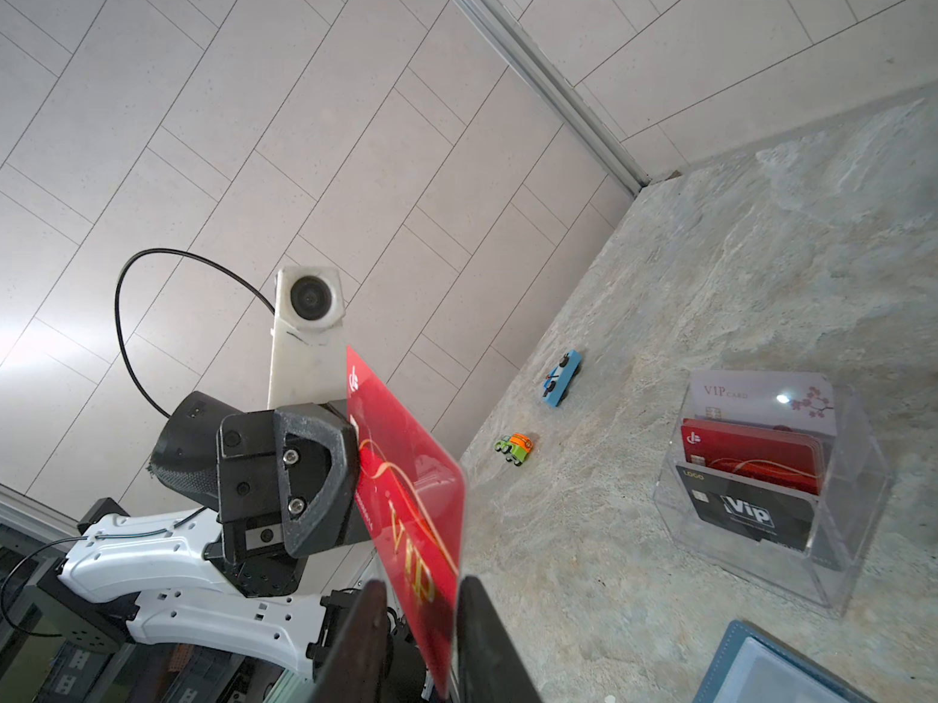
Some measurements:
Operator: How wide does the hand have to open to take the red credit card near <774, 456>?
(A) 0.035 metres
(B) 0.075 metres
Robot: A
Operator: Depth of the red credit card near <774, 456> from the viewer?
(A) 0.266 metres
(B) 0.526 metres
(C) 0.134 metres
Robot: A
